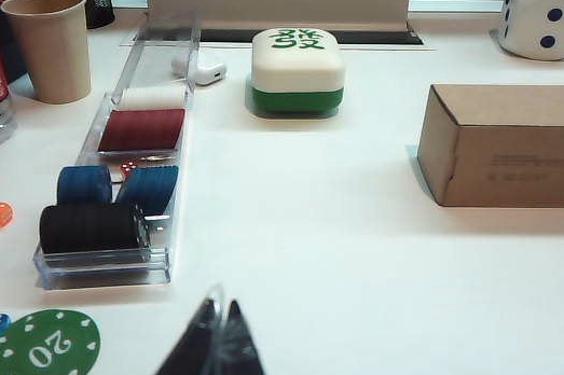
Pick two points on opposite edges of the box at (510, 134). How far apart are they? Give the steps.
True size ≈ 8.9 cm
Edges: (510, 85), (510, 206)
Size in the image = 206 - 85 = 121 px
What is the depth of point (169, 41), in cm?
61.4
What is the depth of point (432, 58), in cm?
58.2
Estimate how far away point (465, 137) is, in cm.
32.3
